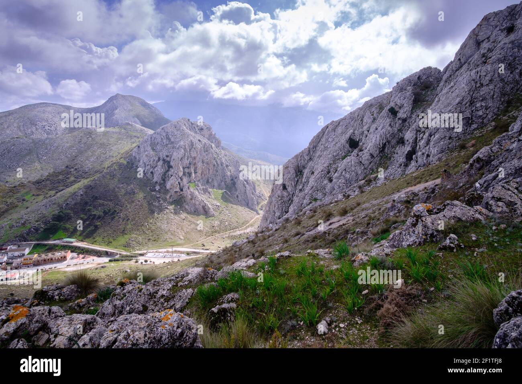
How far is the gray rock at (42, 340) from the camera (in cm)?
397.0
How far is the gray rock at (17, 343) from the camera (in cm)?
368.9
